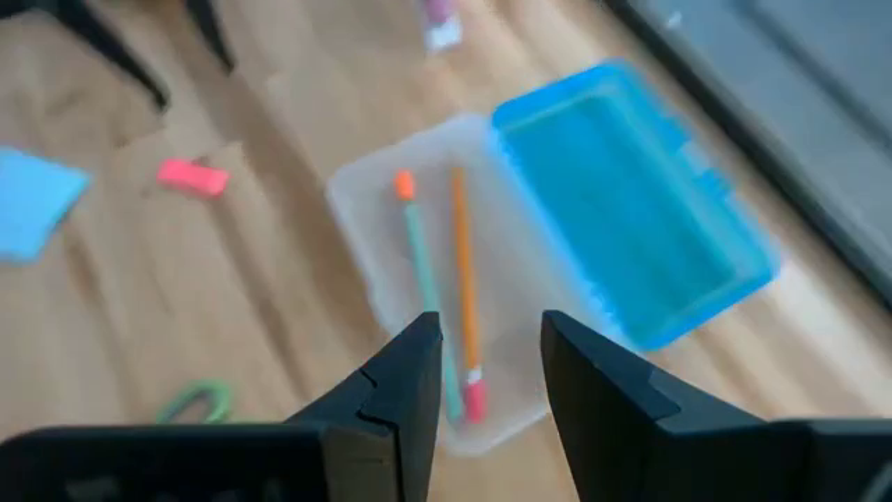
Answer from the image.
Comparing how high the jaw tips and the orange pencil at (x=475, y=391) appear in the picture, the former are higher.
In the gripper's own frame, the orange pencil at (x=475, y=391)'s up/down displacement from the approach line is 144 millimeters down.
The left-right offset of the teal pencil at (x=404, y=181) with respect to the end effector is 50 millimeters to the left.
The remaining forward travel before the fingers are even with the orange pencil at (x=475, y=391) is 166 millimeters.
